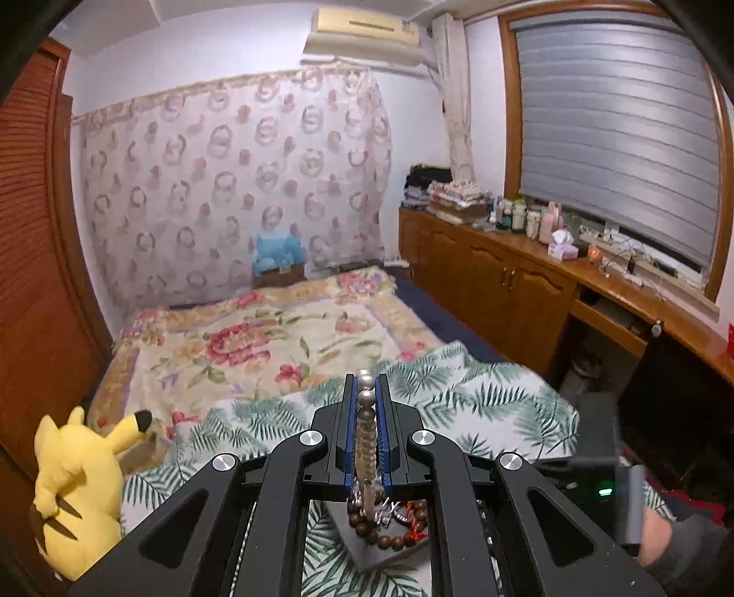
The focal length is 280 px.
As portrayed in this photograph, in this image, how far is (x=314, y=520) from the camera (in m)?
0.249

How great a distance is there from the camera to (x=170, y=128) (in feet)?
3.958

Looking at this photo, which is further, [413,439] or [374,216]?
[374,216]

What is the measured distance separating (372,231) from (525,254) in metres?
1.229

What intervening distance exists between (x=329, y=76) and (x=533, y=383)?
7.050 ft

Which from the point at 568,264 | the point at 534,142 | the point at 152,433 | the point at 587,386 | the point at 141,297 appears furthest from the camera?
the point at 141,297

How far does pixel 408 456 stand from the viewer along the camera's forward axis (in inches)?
2.93

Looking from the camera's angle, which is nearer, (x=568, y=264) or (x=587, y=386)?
(x=568, y=264)

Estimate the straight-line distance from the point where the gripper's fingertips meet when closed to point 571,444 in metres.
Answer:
0.382

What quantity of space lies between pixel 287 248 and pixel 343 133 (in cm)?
93.4

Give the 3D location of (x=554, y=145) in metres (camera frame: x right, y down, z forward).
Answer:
(1.162, -1.032, 1.227)

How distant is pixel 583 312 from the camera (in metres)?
0.975

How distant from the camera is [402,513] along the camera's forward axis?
249 millimetres

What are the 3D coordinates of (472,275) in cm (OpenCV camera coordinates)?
(63.9, -22.7, 161.3)

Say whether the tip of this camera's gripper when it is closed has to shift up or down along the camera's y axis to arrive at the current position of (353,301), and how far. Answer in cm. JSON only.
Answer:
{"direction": "up", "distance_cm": 8.9}

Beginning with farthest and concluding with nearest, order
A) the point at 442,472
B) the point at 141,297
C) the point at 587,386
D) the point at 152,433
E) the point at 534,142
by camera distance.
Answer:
the point at 141,297, the point at 534,142, the point at 587,386, the point at 152,433, the point at 442,472

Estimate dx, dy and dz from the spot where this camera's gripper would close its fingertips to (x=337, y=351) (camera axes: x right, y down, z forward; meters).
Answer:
(-0.100, 0.099, 0.843)

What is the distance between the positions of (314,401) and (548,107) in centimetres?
203.3

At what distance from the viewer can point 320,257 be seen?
6.847ft

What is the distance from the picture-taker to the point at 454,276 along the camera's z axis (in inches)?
69.87

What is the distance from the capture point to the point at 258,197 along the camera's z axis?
1730 millimetres

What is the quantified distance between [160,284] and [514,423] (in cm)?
217.2

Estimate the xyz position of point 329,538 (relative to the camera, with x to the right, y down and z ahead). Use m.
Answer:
(-0.040, 0.242, 0.231)

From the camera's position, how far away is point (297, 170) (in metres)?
1.748

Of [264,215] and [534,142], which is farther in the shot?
[264,215]

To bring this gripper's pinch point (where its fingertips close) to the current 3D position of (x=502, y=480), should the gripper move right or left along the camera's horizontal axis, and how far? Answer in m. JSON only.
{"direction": "right", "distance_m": 0.036}

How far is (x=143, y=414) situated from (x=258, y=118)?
1821 mm
